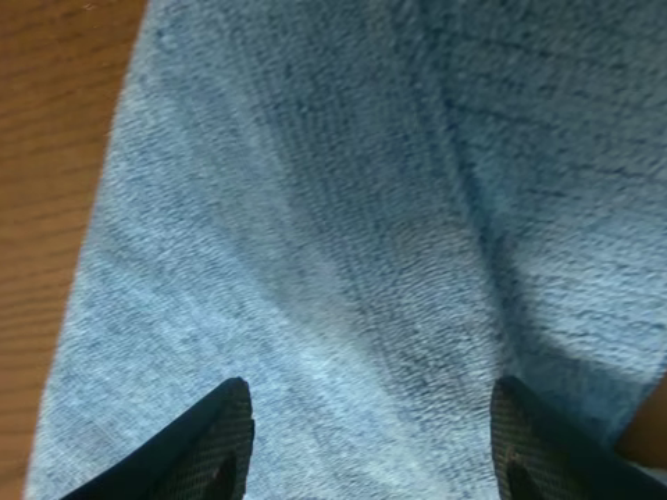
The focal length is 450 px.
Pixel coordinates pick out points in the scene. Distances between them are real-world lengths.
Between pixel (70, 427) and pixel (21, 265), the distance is 5.2cm.
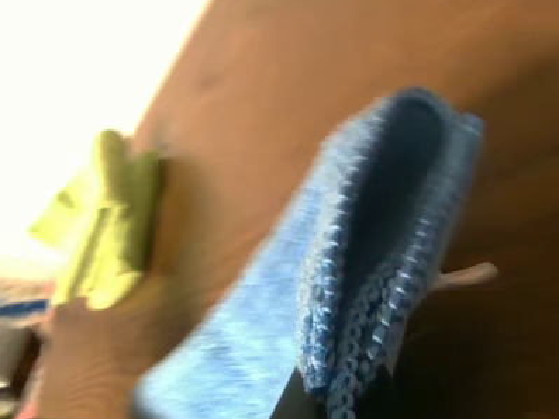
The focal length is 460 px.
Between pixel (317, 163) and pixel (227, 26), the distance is 21.1cm.
